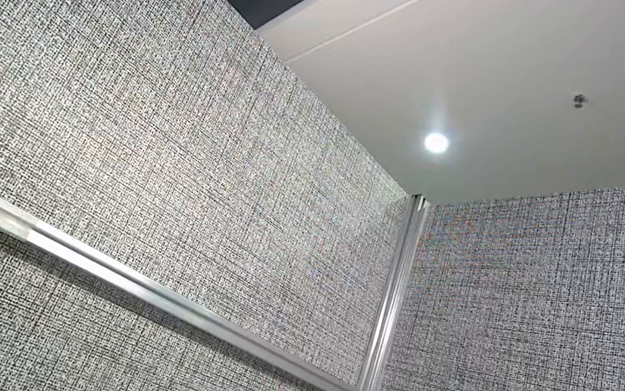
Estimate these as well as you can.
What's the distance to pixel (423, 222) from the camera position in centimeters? 109.9
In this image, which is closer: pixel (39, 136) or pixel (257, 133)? pixel (39, 136)
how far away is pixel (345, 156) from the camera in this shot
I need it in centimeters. 99.2
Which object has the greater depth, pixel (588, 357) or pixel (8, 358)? pixel (588, 357)
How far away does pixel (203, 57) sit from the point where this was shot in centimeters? 75.5
